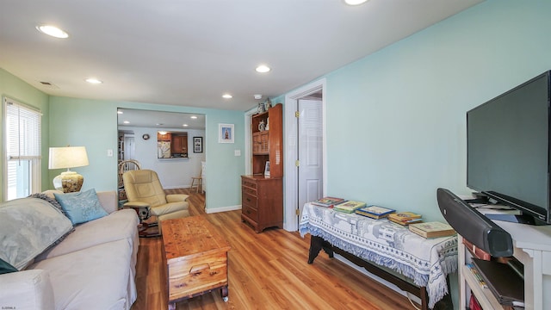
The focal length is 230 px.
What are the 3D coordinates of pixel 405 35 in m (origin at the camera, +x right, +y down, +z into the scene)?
(1.04, -0.95, 1.81)

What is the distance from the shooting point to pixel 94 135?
382 cm

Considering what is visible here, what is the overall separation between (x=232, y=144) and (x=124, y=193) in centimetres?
225

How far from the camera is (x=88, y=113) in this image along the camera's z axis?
3.78m

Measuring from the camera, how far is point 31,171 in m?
3.05

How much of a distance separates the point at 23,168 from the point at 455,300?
4.74 metres

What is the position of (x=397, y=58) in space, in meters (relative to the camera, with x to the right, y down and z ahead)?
(1.04, -0.82, 1.93)

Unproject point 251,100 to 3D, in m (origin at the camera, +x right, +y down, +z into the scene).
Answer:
(-0.42, -0.96, 3.97)

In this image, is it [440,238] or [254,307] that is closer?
[440,238]

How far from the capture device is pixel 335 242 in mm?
2092

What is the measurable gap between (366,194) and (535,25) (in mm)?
1569

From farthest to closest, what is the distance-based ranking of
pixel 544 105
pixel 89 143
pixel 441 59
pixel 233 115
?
pixel 233 115
pixel 89 143
pixel 441 59
pixel 544 105

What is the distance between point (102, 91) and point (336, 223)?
367 centimetres

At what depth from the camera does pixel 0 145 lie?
2.37m

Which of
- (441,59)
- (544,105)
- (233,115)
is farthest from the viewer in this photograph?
(233,115)

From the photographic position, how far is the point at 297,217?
3561 mm

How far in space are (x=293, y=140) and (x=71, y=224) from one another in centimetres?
270

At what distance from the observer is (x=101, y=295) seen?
1.29 metres

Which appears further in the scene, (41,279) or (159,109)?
(159,109)

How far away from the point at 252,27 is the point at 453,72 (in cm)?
144

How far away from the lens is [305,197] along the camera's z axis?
356 centimetres

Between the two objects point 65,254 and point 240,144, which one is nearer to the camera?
point 65,254

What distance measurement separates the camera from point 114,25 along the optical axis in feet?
5.25
